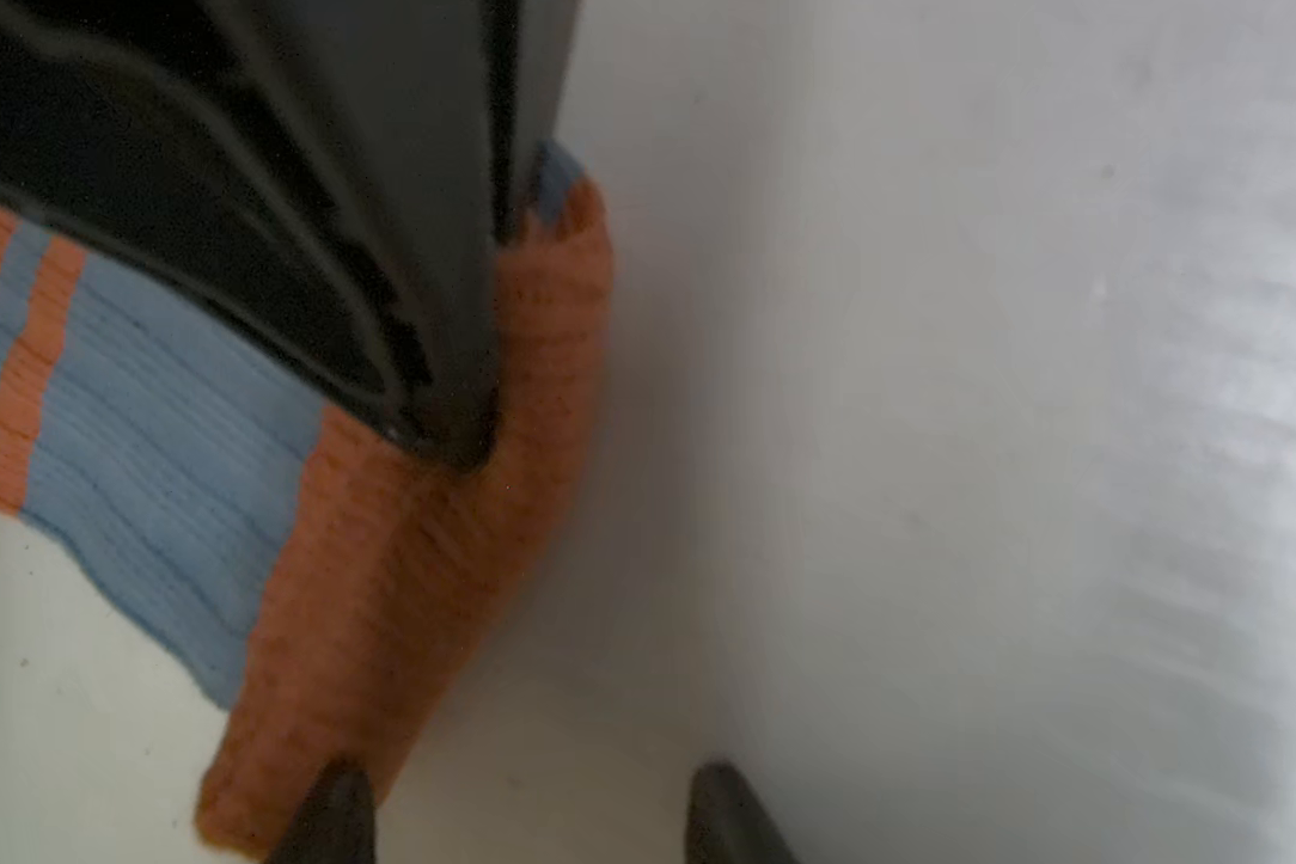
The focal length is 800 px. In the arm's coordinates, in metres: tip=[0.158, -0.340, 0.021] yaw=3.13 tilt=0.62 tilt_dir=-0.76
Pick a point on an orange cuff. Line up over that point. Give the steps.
Orange cuff: pixel (384, 587)
Going straight down, the gripper lands at: (577, 761)
Offset right in the picture ≈ -0.019 m
Offset up in the picture ≈ 0.024 m
Picture right, in the arm's axes = (cos(yaw), sin(yaw)) = (cos(3.13), sin(3.13)) = (-1.000, 0.012)
Picture up, in the arm's axes = (-sin(yaw), cos(yaw)) = (-0.012, -1.000)
Move = offset right · picture right + offset up · picture up = -0.019 · (-1.000, 0.012) + 0.024 · (-0.012, -1.000) = (0.019, -0.024) m
Target = tip + move = (0.158, -0.340) + (0.019, -0.024) = (0.177, -0.364) m
Distance to move = √(0.019² + (-0.024)²) = 0.031 m
Lined up already (within 0.02 m)? 0.031 ≥ 0.02, so no
